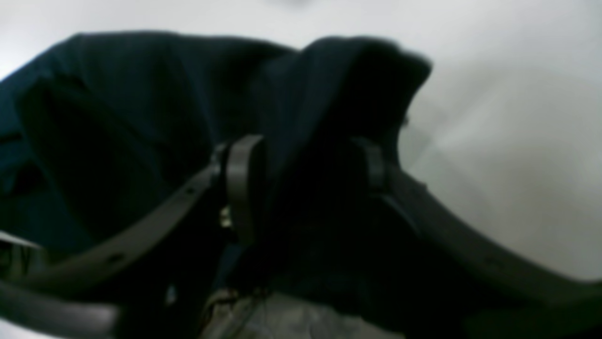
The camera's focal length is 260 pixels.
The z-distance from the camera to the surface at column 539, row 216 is 136 millimeters.
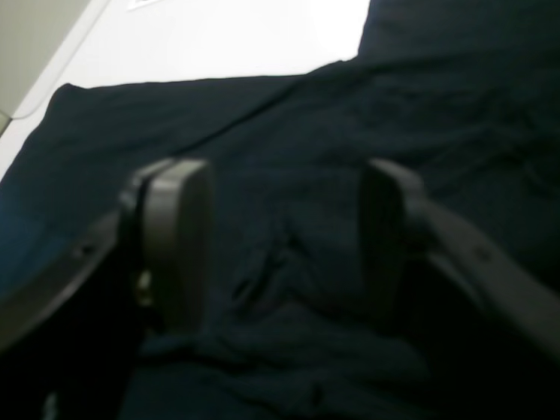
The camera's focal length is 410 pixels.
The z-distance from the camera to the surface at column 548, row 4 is 241 millimeters.
